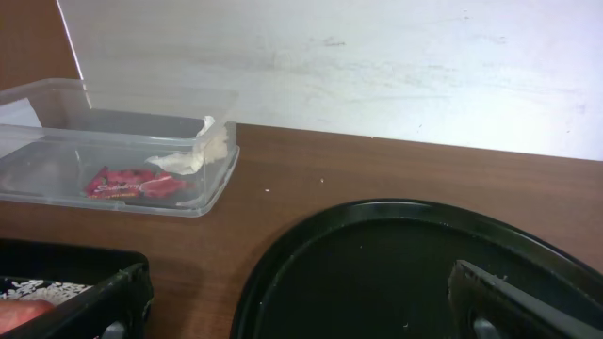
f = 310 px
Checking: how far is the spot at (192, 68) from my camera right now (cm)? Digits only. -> 61.4
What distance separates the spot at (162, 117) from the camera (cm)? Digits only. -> 57.8
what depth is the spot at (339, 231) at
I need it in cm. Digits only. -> 37.4
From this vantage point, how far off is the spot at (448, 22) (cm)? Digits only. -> 51.4
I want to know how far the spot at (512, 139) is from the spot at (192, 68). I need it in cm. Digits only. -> 65.1
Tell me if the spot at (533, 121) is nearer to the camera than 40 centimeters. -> No
